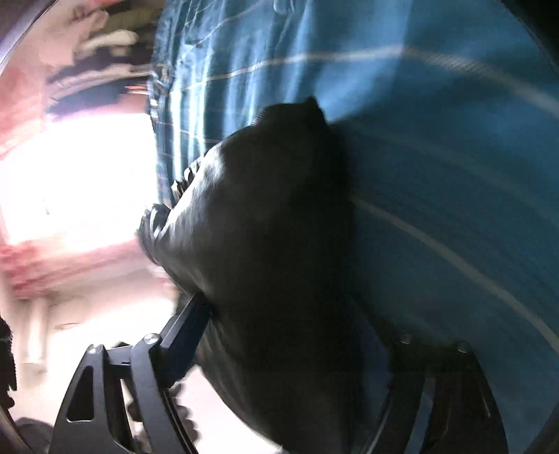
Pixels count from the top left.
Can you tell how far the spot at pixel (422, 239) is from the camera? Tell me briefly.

Measured from the camera, the spot at pixel (422, 239) is 3.1in away.

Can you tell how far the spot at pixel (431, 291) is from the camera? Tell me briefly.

Measured from the camera, the spot at pixel (431, 291) is 3.1in away.

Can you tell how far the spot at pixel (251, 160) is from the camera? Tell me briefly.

Measured from the camera, the spot at pixel (251, 160) is 3.4in away.

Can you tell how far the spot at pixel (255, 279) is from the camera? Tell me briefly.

Measured from the camera, the spot at pixel (255, 279) is 3.5in away.

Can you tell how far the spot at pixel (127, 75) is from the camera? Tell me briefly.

Measured from the camera, the spot at pixel (127, 75) is 33.3in away.

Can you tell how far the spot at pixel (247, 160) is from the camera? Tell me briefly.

Measured from the camera, the spot at pixel (247, 160) is 3.4in away.

